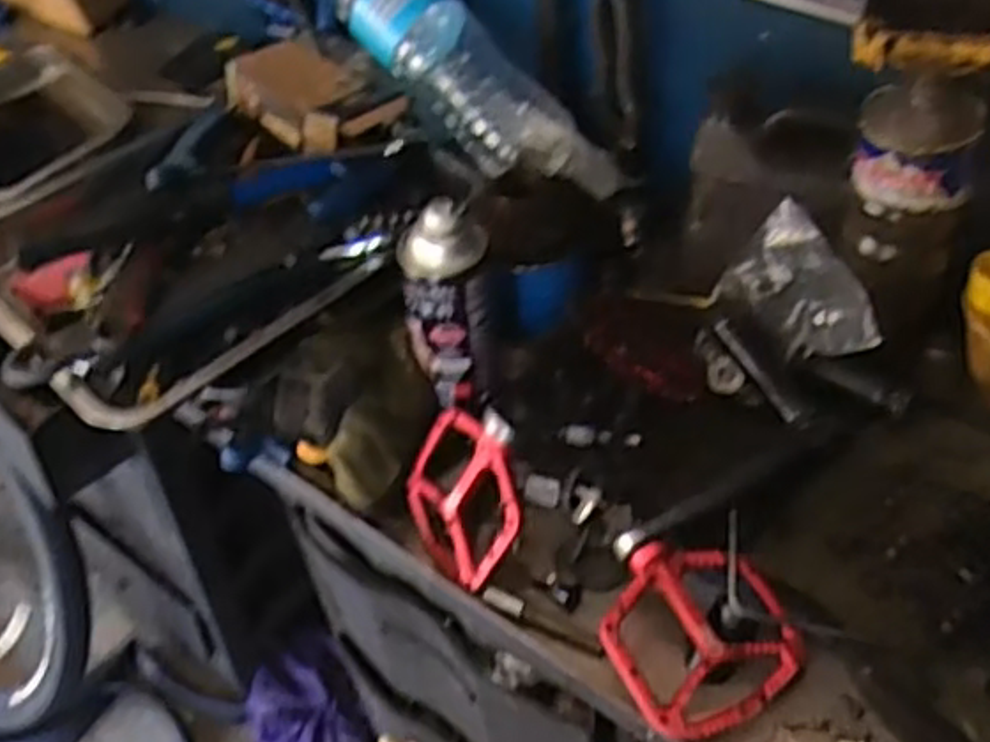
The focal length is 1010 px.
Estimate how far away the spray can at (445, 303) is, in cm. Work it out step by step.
Edge pixels: (439, 197), (453, 406)
Real size ≈ 15.3 cm
Apparent size = √((453 - 439)² + (406 - 197)²) = 209 px
Depth = focal length × real size / apparent size = 1010 × 15.3 / 209 = 73.9 cm
